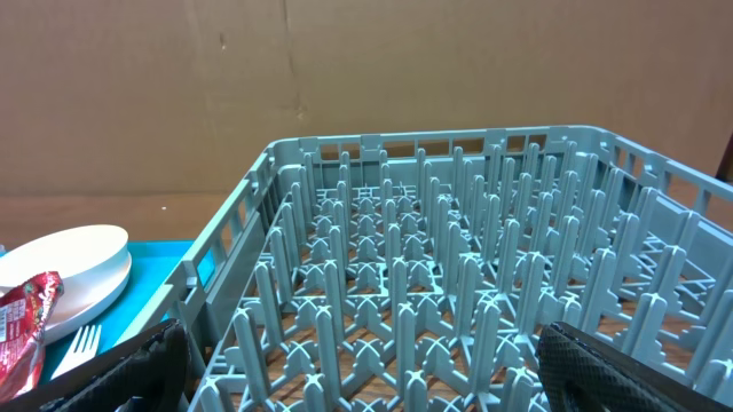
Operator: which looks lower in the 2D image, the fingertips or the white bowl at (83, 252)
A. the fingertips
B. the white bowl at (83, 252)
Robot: A. the fingertips
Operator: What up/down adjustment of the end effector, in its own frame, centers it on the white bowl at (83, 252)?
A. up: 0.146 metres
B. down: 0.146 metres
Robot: B. down: 0.146 metres
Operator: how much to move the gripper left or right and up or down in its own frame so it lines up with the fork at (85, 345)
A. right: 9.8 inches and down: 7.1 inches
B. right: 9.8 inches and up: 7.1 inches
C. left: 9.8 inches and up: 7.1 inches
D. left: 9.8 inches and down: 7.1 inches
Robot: D. left: 9.8 inches and down: 7.1 inches
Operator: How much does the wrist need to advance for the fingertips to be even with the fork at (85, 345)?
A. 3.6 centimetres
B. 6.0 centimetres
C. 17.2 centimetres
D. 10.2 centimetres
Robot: C. 17.2 centimetres
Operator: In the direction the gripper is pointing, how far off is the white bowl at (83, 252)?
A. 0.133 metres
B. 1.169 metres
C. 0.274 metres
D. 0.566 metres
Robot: C. 0.274 metres
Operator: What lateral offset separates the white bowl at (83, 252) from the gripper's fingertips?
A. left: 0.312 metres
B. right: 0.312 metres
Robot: A. left: 0.312 metres
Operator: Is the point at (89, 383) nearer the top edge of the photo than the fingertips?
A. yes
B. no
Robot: B. no
